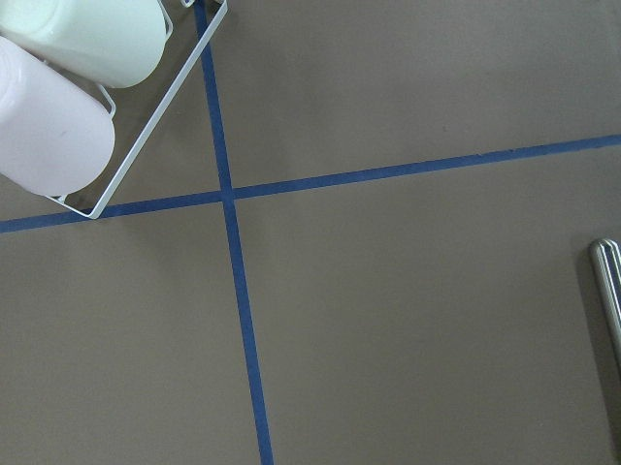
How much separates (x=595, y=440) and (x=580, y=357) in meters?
0.073

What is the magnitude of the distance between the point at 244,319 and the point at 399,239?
0.152 metres

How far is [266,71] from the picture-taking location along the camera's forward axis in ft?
1.339

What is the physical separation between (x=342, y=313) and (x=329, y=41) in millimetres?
249

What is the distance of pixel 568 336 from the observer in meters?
0.407

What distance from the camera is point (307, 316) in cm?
38.7

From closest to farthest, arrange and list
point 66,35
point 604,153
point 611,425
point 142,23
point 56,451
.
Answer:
point 66,35
point 142,23
point 56,451
point 611,425
point 604,153

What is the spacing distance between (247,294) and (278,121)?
156mm

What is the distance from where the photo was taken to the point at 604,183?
42.7 centimetres

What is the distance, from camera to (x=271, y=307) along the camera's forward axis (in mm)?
385

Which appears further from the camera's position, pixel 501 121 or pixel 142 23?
pixel 501 121

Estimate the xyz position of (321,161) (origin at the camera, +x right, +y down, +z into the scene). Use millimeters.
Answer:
(10, -66, 404)

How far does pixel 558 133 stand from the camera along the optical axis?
428 millimetres

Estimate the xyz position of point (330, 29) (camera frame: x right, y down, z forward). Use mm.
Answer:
(18, -191, 418)

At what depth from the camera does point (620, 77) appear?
44.2 cm

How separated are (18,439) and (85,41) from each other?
307mm

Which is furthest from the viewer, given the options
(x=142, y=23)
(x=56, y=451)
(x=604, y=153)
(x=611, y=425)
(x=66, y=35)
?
(x=604, y=153)

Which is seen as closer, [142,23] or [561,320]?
[142,23]

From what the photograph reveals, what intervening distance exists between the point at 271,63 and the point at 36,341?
12.15 inches

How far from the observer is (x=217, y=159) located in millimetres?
395

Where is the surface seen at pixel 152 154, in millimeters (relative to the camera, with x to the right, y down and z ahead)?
(-137, -70, 390)

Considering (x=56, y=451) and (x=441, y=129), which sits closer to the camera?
(x=56, y=451)

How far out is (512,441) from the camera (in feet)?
1.285
